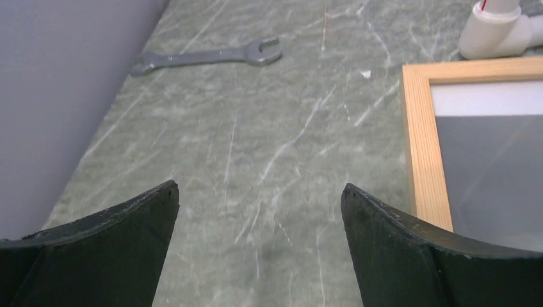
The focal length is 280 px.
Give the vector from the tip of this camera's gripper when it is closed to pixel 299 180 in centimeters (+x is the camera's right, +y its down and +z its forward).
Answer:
(3.1, 0.5, 9.0)

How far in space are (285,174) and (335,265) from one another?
0.283 feet

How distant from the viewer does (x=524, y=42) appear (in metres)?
0.24

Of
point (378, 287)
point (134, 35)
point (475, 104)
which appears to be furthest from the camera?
point (134, 35)

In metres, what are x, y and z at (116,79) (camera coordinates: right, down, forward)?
(-0.233, -0.114, 0.413)

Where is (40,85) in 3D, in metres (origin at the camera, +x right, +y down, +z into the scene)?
(-0.261, -0.079, 0.309)

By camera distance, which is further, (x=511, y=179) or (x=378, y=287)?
(x=511, y=179)

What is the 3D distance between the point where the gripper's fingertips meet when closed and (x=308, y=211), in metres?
0.09

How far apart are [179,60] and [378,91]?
265mm

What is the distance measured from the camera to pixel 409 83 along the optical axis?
0.24 metres

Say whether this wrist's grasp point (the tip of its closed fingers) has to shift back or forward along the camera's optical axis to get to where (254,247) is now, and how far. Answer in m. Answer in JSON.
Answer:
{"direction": "forward", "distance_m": 0.068}

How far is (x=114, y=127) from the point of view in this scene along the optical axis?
0.34 m

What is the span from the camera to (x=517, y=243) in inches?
6.98

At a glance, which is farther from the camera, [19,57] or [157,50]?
[157,50]

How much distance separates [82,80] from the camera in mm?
360

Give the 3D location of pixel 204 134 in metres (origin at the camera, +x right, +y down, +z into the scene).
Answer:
(-0.071, -0.022, 0.297)

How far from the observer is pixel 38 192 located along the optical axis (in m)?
0.30

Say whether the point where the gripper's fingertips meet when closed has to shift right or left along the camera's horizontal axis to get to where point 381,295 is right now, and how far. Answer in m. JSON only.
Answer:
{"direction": "right", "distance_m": 0.045}

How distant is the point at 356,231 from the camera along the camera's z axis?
0.398ft

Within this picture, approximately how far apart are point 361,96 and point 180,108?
0.20 metres

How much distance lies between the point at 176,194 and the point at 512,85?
0.28 meters

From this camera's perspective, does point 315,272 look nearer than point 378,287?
No

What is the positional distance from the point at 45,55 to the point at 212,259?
0.31 metres

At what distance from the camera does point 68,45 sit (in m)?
0.34

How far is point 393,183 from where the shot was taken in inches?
8.61

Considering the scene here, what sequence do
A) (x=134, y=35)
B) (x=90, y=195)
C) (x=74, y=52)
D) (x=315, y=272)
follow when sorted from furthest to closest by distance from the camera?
1. (x=134, y=35)
2. (x=74, y=52)
3. (x=90, y=195)
4. (x=315, y=272)

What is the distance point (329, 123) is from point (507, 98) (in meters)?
0.15
